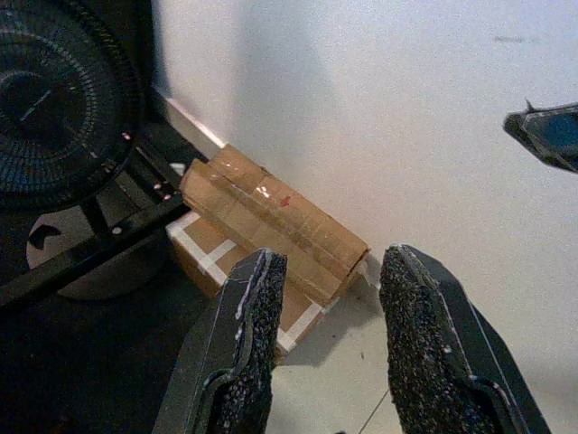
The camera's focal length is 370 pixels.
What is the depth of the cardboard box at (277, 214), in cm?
77.5
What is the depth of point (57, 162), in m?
0.561
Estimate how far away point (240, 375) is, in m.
0.067
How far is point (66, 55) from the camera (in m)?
0.522
